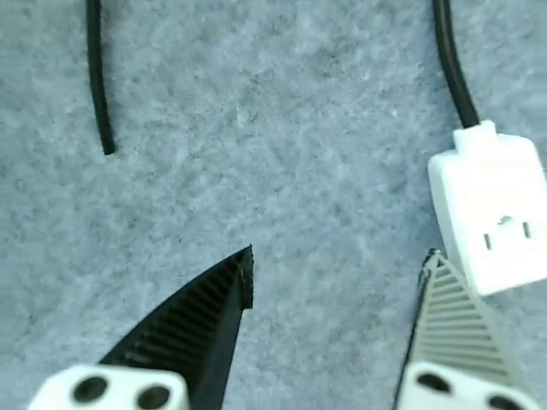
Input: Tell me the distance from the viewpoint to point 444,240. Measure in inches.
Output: 5.3 inches
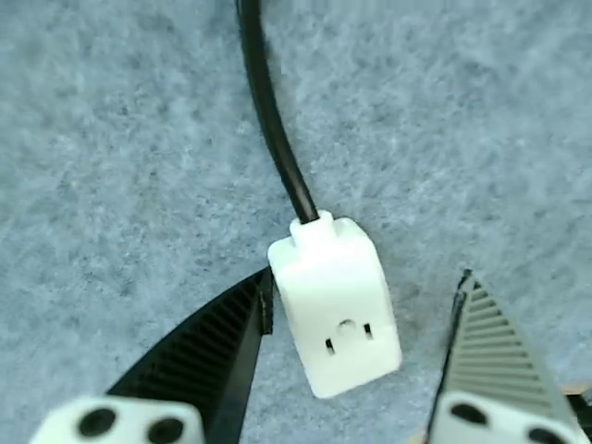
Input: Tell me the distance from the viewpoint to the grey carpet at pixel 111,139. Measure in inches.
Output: 3.9 inches
